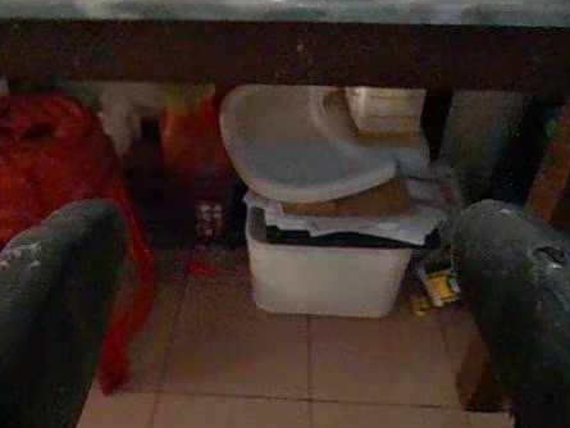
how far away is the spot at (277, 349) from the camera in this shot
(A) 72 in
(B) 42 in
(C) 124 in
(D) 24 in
B
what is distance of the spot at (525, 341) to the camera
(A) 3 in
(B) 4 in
A
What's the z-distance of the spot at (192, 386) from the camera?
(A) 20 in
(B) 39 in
B
